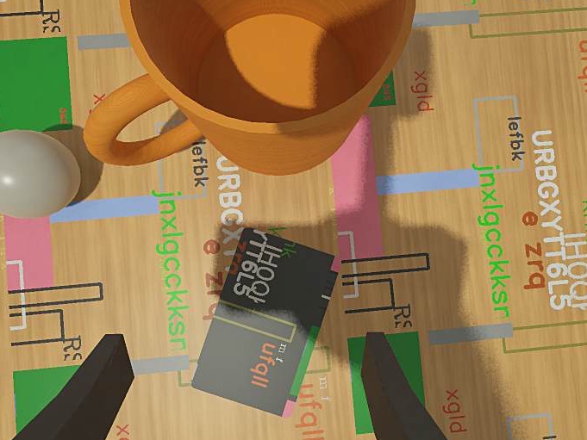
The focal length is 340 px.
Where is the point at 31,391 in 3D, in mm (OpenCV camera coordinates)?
(-131, 86, 174)

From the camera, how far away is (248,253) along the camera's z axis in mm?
176

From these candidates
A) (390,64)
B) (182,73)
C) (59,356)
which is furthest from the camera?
(59,356)

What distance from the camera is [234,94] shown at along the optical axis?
17.5 centimetres

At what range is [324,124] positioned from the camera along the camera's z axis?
0.10 metres

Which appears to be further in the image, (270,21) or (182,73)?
(270,21)

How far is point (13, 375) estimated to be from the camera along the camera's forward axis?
0.17m

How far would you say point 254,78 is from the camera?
0.17 metres

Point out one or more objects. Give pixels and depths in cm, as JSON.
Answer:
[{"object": "card", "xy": [266, 322], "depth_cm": 17.6}, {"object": "ball", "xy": [30, 174], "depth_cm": 14.1}, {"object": "mug", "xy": [253, 68], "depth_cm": 17.5}]

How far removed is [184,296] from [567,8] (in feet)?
0.85

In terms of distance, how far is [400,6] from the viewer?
0.343 feet

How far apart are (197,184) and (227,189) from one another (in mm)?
16

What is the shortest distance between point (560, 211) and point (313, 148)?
0.15 meters

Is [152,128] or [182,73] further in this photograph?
[152,128]

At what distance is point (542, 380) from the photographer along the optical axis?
0.585 feet

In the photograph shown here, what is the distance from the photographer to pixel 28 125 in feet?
0.58

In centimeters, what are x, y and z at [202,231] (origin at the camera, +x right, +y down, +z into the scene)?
(-4.7, 0.6, 17.7)

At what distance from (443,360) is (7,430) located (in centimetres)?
22.3
